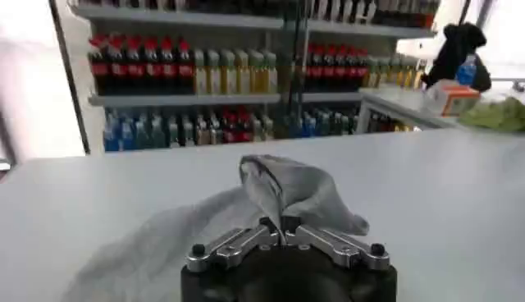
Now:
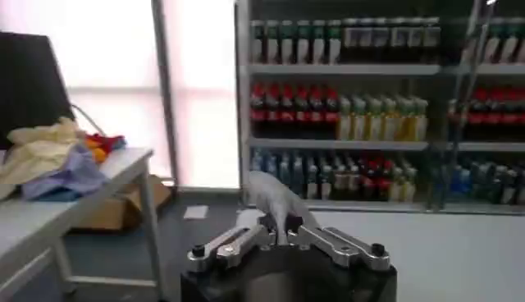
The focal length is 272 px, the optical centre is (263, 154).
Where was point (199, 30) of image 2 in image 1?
out of view
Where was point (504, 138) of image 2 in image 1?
[338, 89]
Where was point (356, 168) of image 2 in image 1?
[217, 124]
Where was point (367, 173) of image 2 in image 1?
[229, 128]
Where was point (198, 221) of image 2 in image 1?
hidden
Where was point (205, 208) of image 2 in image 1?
hidden
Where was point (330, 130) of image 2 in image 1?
[185, 85]
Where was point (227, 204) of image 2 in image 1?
hidden
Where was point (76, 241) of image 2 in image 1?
out of view
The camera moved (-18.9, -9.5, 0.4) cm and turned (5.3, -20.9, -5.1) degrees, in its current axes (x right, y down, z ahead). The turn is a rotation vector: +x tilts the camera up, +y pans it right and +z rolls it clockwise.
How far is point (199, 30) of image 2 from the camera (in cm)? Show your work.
In image 1: out of view, so can't triangulate
Depth by eye ≈ 178.0 cm
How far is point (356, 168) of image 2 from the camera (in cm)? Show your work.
In image 1: (217, 124)
Lens distortion: small
Corrected for the turn = (217, 124) rotated by (-5.3, 20.9, 5.1) degrees = (319, 150)
Disparity in x = 319 − 356 = -37 px
Pixels from centre = 319 − 263 = 56 px
Depth = (focal length × move right − pixels from centre × move ahead) / disparity = (272 × (-18.9) − 56 × 0.4) / (-37) = (-5140.8 − 22.4) / (-37) = -5163.2 / (-37) = 139.5 cm
